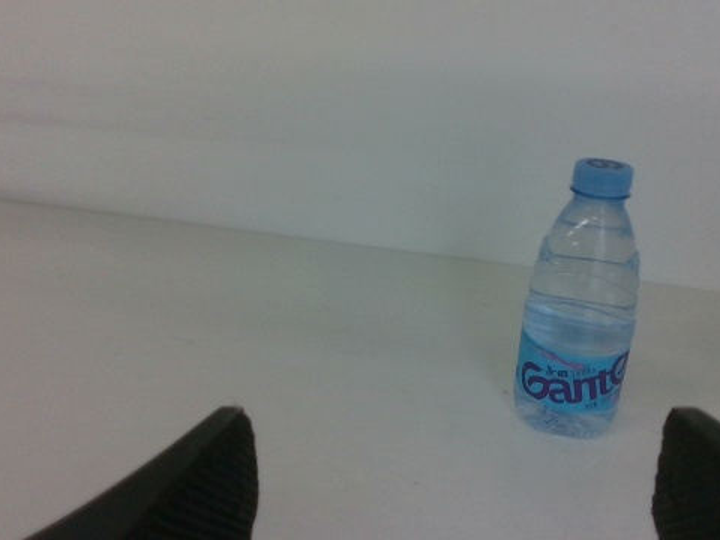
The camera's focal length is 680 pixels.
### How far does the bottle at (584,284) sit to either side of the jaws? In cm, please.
Roughly 7.9 cm to the right for the bottle at (584,284).

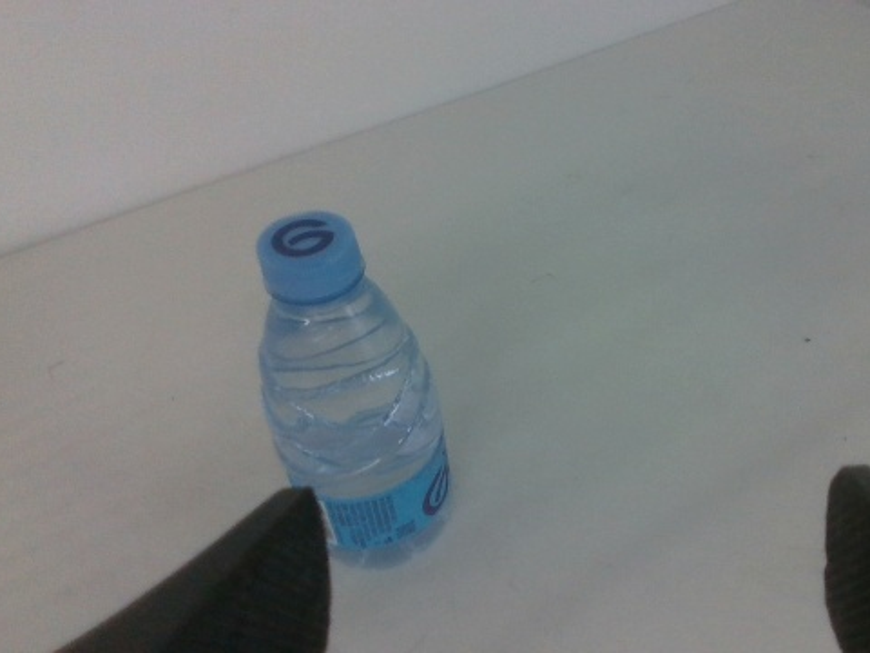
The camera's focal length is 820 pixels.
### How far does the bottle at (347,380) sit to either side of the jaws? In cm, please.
Roughly 7.5 cm to the left for the bottle at (347,380).

